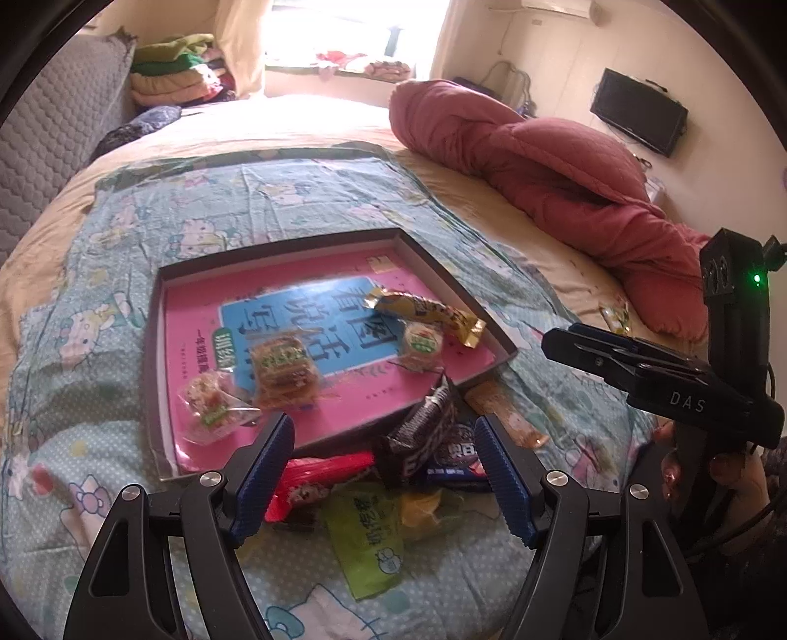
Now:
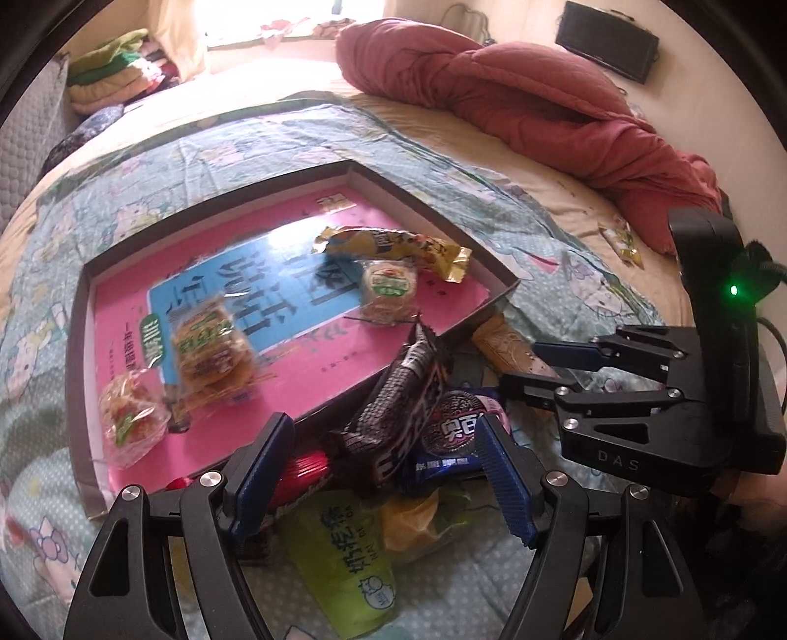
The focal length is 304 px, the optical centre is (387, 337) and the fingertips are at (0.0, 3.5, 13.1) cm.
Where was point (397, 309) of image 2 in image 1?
[426, 361]
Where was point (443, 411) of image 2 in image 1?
[451, 437]
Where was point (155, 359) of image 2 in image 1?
[230, 366]
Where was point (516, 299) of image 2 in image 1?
[515, 364]
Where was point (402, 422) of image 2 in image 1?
[426, 438]
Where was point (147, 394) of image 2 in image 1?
[229, 392]
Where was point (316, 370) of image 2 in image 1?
[362, 397]
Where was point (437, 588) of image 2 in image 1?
[430, 566]
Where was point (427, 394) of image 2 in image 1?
[444, 422]
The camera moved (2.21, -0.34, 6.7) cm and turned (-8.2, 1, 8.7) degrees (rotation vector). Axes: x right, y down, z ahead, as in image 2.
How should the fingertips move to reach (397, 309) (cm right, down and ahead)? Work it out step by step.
Match in image 1: (426, 361)
Lens distortion: small
Without the rotation = (426, 361) rotated by (8.2, -1, -8.7) degrees = (421, 312)
Disparity in x = 421 − 397 = 24 px
Pixels from centre = 421 − 387 = 34 px
Depth = (focal length × move right − pixels from centre × move ahead) ÷ disparity = (304 × 2.21 − 34 × 6.7) ÷ 24 = (671.84 − 227.8) ÷ 24 = 444.04 ÷ 24 = 18.5 cm
Right of the camera = (x − centre x) × depth ÷ focal length = (397 − 387) × 18.5 ÷ 304 = 0.6 cm
Down from the camera = (y − centre y) × depth ÷ focal length = (309 − 337) × 18.5 ÷ 304 = -1.7 cm
Offset = (right, down, depth) − fingertips = (0.6, -1.7, 18.5) − (0.0, 3.5, 13.1) = (0.6, -5.2, 5.4) cm
Between the fingers? no
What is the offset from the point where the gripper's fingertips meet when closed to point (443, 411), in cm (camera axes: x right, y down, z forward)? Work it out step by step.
Match in image 1: (451, 437)
Lens distortion: too large to triangulate
Estimated depth ≈ 14.8 cm
Right of the camera = (x − centre x) × depth ÷ focal length = (443 − 387) × 14.8 ÷ 304 = 2.7 cm
Down from the camera = (y − centre y) × depth ÷ focal length = (411 − 337) × 14.8 ÷ 304 = 3.6 cm
Offset = (right, down, depth) − fingertips = (2.7, 3.6, 14.8) − (0.0, 3.5, 13.1) = (2.7, 0.1, 1.7) cm
Between the fingers? no
